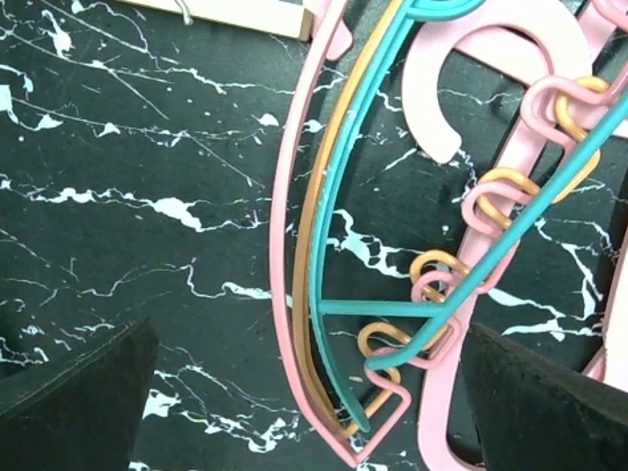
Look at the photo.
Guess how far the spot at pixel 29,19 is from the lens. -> 258 mm
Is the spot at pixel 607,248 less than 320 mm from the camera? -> yes
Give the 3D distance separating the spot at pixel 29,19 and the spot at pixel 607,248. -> 303 mm
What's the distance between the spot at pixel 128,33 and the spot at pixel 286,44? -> 77 mm
